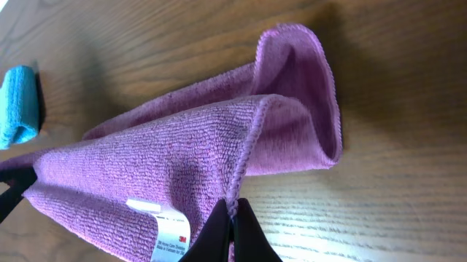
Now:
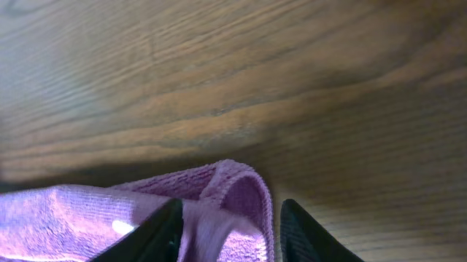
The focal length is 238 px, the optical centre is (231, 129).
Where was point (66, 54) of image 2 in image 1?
out of view
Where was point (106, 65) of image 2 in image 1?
out of view
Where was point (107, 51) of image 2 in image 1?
out of view
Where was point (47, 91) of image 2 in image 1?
[137, 11]
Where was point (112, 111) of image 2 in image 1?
[198, 21]
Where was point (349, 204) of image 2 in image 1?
[449, 80]
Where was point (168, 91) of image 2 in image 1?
out of view
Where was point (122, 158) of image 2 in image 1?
[210, 62]
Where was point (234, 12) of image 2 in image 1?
out of view
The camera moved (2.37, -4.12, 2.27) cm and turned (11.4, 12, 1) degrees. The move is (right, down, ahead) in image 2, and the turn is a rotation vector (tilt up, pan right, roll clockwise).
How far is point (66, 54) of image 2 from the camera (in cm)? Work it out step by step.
Same point in image 1: out of view, so can't triangulate
Depth ≈ 24.5 cm
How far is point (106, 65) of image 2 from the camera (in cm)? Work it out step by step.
Same point in image 1: out of view, so can't triangulate
Depth ≈ 21.8 cm
